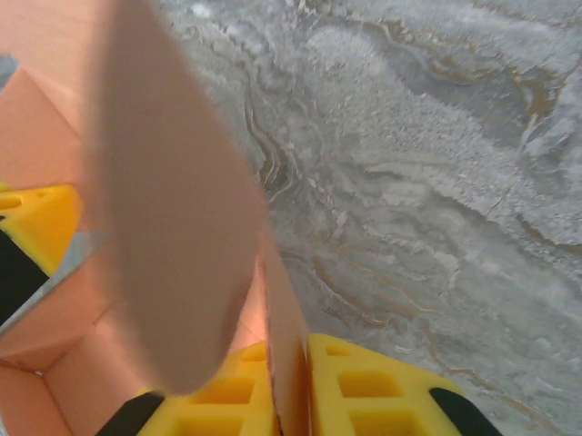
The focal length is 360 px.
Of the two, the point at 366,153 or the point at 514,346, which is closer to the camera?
the point at 514,346

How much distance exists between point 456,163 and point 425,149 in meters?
0.02

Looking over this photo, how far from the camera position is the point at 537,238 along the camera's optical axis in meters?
0.16

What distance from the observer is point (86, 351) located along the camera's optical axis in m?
0.22

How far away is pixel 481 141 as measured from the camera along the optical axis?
0.622 feet

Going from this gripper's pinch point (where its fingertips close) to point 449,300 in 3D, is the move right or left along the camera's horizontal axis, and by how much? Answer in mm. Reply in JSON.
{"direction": "right", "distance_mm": 74}

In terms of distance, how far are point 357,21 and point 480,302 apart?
0.21m

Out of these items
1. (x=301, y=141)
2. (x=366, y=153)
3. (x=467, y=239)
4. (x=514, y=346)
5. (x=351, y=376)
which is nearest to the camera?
(x=351, y=376)

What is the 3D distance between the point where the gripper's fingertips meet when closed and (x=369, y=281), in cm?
10.2

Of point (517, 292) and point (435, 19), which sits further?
point (435, 19)

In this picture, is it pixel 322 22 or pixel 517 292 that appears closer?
pixel 517 292

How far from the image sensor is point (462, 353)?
0.16 metres

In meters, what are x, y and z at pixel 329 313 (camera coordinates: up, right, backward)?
(-0.051, 0.020, -0.189)

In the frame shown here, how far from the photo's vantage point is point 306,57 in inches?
10.26

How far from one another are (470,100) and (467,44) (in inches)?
1.62

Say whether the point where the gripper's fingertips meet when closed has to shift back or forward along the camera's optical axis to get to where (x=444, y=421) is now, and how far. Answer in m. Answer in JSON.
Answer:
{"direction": "back", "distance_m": 0.039}

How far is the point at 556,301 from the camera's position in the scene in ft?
0.50

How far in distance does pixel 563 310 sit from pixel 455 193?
0.07 metres

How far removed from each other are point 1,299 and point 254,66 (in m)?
0.22

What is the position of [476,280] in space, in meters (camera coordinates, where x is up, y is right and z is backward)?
(-0.029, 0.087, -0.168)

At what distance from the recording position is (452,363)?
0.523 ft

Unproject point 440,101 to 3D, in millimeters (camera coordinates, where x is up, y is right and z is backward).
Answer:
(69, 87, -207)

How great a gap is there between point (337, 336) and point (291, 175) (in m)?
0.10

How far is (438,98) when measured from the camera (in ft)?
0.68

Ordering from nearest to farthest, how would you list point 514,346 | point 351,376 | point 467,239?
point 351,376 → point 514,346 → point 467,239

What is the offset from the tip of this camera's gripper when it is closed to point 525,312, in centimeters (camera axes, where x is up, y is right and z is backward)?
(-0.6, 10.2, -6.2)

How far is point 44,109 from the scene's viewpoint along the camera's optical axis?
0.15 metres
